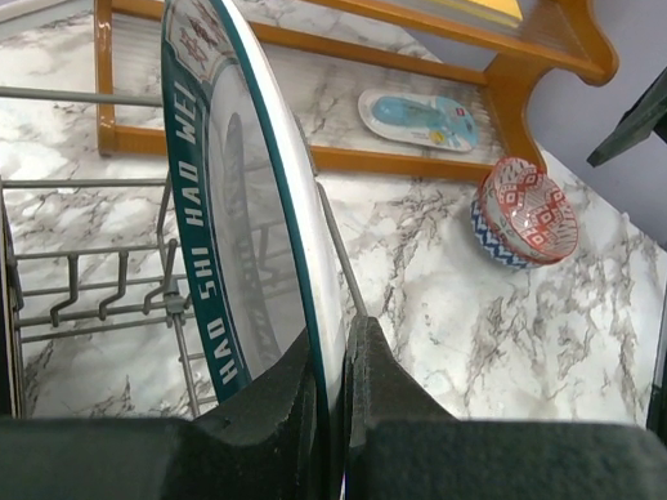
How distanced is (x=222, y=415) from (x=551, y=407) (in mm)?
470

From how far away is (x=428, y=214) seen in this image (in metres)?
0.54

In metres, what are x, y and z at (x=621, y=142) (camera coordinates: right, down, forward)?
(0.187, -0.070, 0.317)

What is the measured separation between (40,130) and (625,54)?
660mm

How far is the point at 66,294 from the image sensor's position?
0.36 m

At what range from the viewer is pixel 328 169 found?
51.6 centimetres

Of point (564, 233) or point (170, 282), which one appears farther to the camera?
point (564, 233)

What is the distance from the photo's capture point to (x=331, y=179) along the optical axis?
1.676 ft

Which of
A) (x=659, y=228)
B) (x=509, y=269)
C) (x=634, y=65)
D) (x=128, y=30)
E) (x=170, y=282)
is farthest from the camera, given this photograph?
(x=659, y=228)

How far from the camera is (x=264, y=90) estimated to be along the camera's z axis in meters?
0.11

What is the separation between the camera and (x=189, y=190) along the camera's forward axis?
0.24 meters

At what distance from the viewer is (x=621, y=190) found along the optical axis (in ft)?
2.37

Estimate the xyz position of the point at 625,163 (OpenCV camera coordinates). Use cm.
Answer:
(41.8, -12.5, 69.7)

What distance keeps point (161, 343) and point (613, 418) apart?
0.44 m

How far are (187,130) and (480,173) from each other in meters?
0.42

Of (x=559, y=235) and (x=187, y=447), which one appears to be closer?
(x=187, y=447)

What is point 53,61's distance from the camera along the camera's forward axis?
45.7 centimetres

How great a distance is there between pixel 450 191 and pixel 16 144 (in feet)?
1.36

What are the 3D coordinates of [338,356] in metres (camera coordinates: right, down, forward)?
(0.001, 0.022, 0.104)

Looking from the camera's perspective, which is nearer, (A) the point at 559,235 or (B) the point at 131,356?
(B) the point at 131,356

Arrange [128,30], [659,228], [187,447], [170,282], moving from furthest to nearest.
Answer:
[659,228], [128,30], [170,282], [187,447]

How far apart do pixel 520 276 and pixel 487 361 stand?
0.413 ft

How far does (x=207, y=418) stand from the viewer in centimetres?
7.7
